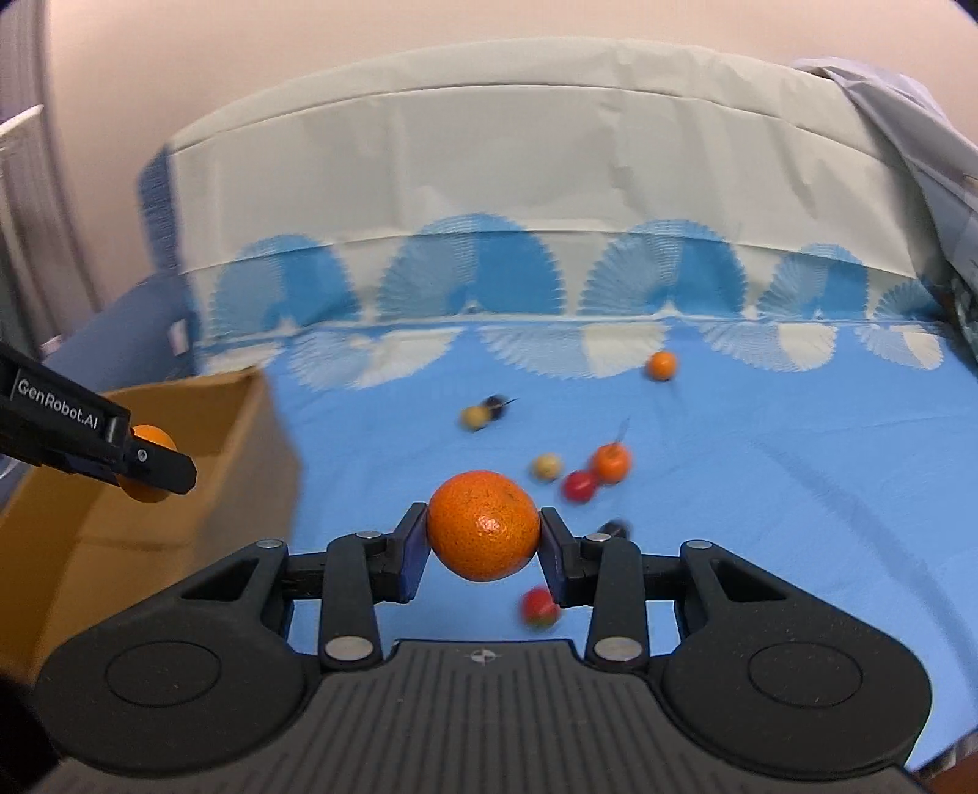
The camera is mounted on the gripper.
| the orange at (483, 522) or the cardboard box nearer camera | orange |
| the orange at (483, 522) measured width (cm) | 3.4 |
